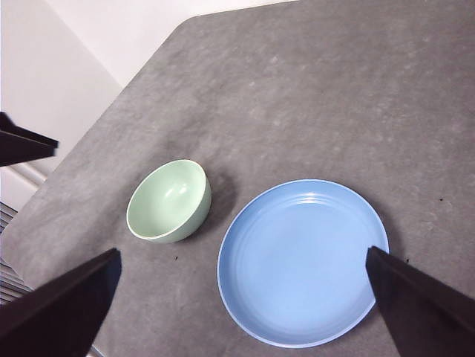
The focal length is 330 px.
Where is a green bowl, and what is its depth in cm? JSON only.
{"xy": [171, 202], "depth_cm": 55.5}
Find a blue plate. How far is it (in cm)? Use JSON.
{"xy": [294, 285], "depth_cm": 38.3}
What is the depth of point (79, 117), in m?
1.412
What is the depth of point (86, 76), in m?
1.358
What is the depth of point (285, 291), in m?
0.383
